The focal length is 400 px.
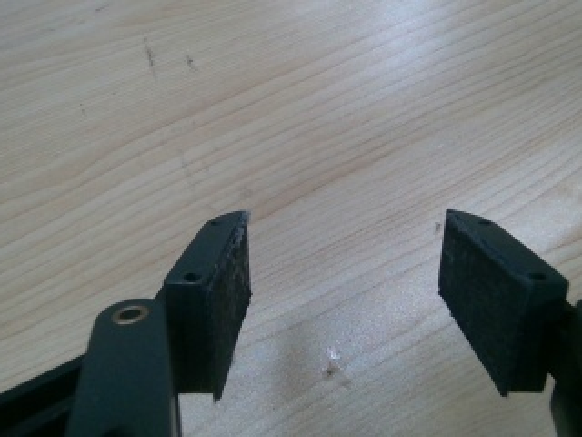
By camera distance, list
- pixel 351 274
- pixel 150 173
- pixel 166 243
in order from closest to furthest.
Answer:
pixel 351 274, pixel 166 243, pixel 150 173

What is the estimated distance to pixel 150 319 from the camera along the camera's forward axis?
6.7 cm

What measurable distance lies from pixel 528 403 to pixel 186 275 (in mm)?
109

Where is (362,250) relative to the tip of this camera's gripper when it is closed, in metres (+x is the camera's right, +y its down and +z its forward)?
(0.013, 0.005, 0.036)

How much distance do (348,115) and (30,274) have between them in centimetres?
15.6

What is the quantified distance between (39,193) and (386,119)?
6.62 inches

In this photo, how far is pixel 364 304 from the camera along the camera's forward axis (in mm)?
139

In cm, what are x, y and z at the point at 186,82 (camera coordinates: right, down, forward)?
(-5.7, -7.4, 21.7)

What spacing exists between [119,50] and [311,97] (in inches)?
5.17

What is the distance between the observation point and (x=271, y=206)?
0.17m

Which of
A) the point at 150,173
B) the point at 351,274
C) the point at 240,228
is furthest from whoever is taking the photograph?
the point at 150,173

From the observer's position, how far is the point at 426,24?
21.0 centimetres

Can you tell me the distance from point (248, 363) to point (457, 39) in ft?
0.61

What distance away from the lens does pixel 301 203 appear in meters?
0.17

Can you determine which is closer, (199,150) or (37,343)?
(37,343)

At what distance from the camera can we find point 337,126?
0.602 feet

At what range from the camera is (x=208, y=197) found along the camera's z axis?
0.17m

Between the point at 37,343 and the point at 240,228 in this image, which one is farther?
the point at 37,343

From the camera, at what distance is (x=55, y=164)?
20.1 cm

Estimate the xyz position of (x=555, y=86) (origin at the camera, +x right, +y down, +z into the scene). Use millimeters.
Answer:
(121, -60, 174)

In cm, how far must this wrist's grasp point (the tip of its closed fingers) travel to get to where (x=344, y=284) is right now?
3.5

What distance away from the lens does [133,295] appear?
156mm

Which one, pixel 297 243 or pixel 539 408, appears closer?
pixel 539 408

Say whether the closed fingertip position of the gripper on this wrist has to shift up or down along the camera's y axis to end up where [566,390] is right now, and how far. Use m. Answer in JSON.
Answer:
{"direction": "down", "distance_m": 0.021}

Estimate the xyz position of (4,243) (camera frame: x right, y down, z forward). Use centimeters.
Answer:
(-12.8, 1.1, 18.0)

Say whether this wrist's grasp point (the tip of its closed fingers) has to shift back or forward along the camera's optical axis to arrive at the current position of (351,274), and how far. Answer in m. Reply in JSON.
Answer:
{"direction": "forward", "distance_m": 0.032}
